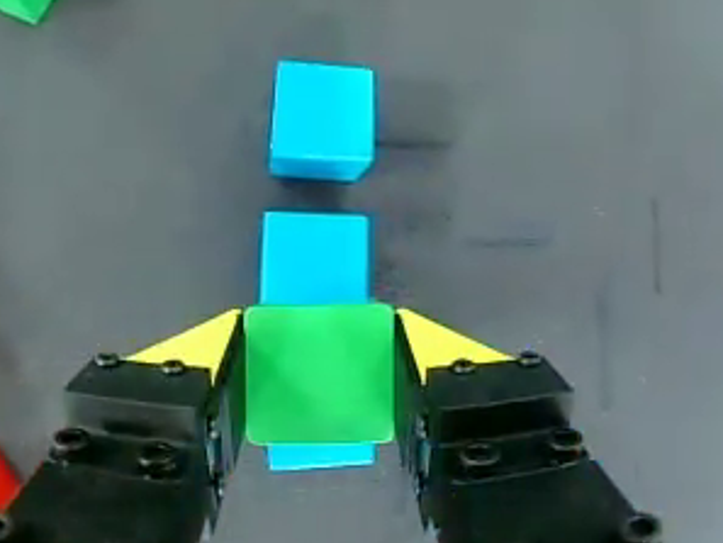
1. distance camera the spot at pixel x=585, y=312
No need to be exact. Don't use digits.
nineteen centimetres
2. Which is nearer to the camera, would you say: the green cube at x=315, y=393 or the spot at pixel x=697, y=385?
the green cube at x=315, y=393
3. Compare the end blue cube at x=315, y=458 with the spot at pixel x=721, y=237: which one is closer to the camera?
the end blue cube at x=315, y=458
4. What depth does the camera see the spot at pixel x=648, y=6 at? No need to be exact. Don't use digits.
twenty-one centimetres
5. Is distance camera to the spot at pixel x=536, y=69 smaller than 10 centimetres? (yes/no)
no
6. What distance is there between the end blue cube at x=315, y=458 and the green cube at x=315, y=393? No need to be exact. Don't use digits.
five centimetres
